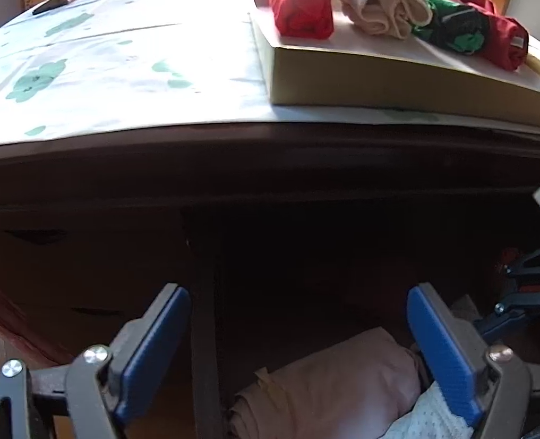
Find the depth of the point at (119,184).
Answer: Looks like 14.4 cm.
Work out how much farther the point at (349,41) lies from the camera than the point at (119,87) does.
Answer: The point at (349,41) sits 7.3 cm further back.
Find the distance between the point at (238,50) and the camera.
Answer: I'd say 19.0 cm.
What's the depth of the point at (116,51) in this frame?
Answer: Depth: 18.5 cm.
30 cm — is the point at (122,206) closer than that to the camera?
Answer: yep
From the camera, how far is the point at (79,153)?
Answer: It's 12.5 cm away.
